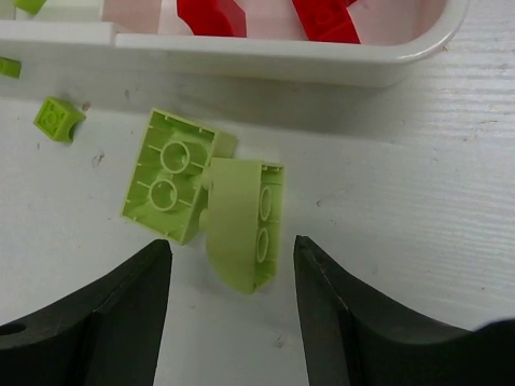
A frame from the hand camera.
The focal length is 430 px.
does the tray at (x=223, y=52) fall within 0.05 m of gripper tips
no
